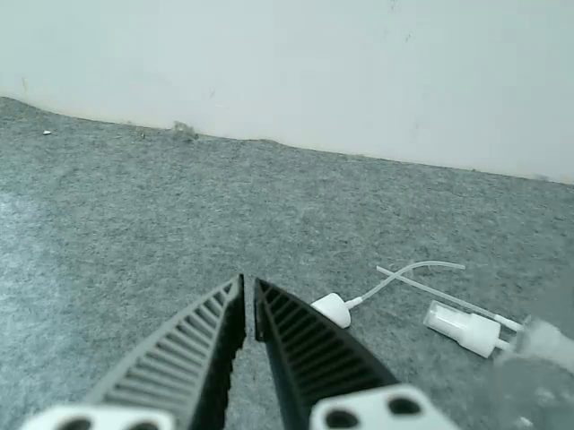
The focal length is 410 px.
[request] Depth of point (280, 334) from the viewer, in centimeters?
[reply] It's roughly 10.2 cm from the lens.
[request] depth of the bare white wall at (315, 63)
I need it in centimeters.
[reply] Depth: 48.4 cm.
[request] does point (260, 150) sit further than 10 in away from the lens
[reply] yep
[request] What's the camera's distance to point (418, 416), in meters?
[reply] Its depth is about 0.071 m.
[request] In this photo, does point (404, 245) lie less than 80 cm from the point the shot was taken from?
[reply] yep
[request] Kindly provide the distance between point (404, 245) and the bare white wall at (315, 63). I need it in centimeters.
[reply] That's roughly 23.6 cm.
